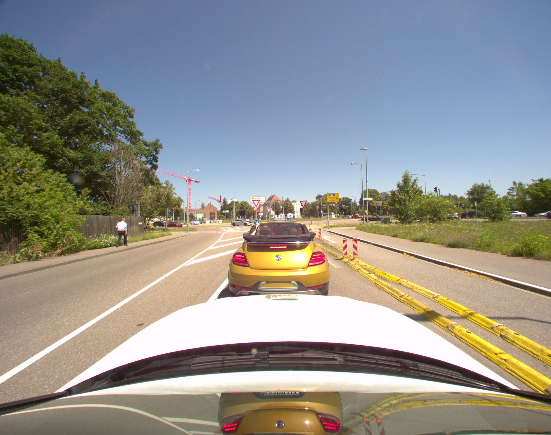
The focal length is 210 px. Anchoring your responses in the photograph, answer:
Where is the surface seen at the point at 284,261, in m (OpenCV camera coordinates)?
(0.08, 0.72, 3.33)

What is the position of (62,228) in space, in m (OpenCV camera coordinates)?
(-10.94, 0.61, 10.39)

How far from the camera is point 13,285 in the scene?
5.48m

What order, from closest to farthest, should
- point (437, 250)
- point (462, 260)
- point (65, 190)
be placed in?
point (462, 260) → point (437, 250) → point (65, 190)

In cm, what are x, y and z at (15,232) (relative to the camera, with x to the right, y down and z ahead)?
(-1138, 70, 889)

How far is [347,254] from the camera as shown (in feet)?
24.6

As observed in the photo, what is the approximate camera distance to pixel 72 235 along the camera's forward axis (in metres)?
10.3

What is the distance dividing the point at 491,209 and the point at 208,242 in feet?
99.9

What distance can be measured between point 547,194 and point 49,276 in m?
71.2

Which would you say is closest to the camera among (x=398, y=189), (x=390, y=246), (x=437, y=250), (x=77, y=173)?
(x=437, y=250)

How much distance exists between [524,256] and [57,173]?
25563 mm

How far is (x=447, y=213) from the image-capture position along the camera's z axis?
920 inches

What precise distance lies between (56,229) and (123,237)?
343 cm

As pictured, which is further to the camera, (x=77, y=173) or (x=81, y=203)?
(x=77, y=173)

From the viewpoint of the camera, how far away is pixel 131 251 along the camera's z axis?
38.0ft

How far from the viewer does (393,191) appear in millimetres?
24051

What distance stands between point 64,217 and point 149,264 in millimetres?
6746

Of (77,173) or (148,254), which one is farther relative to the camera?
(77,173)

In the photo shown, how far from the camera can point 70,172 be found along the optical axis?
1511 cm

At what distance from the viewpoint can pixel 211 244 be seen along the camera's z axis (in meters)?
12.8

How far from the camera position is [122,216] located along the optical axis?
1584 cm

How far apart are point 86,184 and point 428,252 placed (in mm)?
22994
